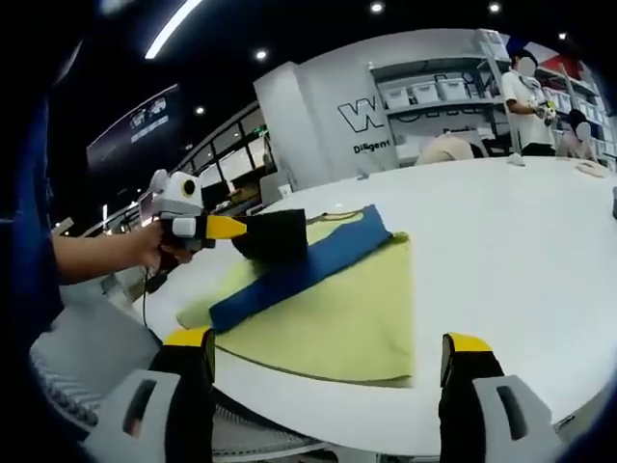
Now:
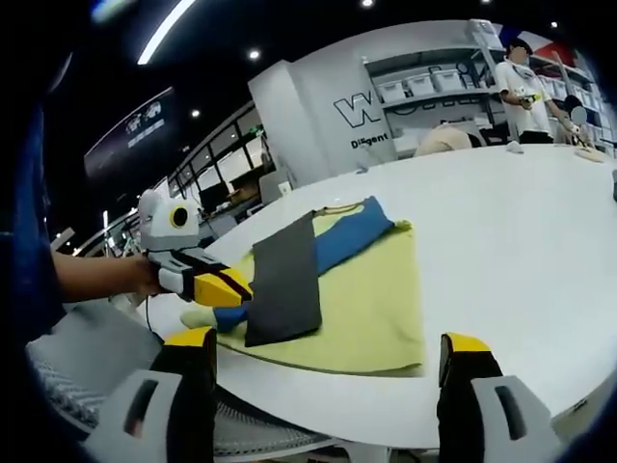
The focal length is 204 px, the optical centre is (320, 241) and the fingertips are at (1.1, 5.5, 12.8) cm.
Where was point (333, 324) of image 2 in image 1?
[327, 332]
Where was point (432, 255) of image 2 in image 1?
[427, 268]
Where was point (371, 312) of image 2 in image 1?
[365, 322]
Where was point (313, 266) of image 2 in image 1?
[310, 273]
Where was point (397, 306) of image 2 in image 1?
[390, 317]
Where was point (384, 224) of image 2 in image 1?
[382, 234]
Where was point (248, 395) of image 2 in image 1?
[244, 399]
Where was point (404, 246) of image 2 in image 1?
[401, 258]
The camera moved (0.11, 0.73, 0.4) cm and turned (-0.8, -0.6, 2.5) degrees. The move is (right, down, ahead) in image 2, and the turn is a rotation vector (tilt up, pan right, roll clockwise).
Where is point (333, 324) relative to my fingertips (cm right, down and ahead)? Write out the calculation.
In image 1: (327, 332)
Lens distortion: small
With the camera's turn undone = (327, 332) rotated by (0.8, 0.6, -2.5) degrees = (333, 328)
Disparity in y = 328 - 324 = 4 px, too small to triangulate
Depth by eye ~ 18.9 cm
Right of the camera ~ 1.2 cm
Down from the camera ~ 8.2 cm
Offset = (right, down, depth) - fingertips = (1.2, 8.2, 18.9) - (1.1, 5.5, 12.8) = (0.1, 2.7, 6.1) cm
Between the fingers? no
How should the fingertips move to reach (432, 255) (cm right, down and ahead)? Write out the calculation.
In image 1: (427, 268)
Lens distortion: too large to triangulate
Depth by eye ~ 22.7 cm
Right of the camera ~ 13.9 cm
Down from the camera ~ 1.7 cm
Offset = (right, down, depth) - fingertips = (13.9, 1.7, 22.7) - (1.1, 5.5, 12.8) = (12.8, -3.8, 9.9) cm
Between the fingers? no
